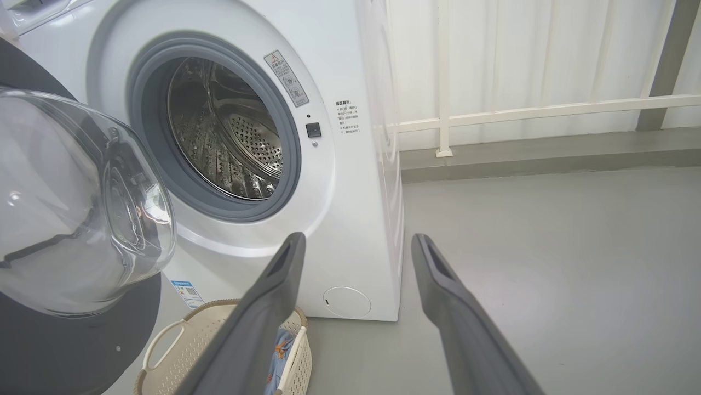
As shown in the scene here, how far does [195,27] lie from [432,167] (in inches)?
39.90

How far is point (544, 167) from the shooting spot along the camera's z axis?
3.564 ft

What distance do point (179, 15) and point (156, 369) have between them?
0.601 m

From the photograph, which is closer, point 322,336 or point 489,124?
point 322,336

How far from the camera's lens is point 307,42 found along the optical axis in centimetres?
34.7

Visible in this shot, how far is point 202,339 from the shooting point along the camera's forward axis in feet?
1.940

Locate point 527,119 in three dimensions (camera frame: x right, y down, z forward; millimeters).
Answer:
(826, -464, 1241)

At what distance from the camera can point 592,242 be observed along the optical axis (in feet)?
2.410

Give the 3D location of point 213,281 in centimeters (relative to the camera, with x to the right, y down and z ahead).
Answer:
(-33.6, 15.4, 66.2)

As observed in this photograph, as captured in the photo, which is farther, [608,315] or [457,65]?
[457,65]

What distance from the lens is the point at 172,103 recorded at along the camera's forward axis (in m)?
0.562

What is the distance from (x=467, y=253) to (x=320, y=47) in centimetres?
67.4

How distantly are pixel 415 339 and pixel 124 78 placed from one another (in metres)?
0.747

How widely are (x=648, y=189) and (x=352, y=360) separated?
3.723ft

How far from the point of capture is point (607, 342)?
1.653 feet

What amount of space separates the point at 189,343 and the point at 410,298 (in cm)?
51.4

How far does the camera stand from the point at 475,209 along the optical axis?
97.5cm

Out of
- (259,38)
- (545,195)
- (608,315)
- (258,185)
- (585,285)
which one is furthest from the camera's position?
(545,195)

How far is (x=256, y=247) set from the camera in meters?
0.589

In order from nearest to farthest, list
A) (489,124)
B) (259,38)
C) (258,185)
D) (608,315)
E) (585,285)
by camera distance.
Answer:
(259,38)
(608,315)
(585,285)
(258,185)
(489,124)

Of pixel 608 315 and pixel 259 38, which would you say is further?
pixel 608 315

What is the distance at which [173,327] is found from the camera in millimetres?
548

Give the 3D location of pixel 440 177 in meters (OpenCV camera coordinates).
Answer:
(0.408, -0.187, 1.216)
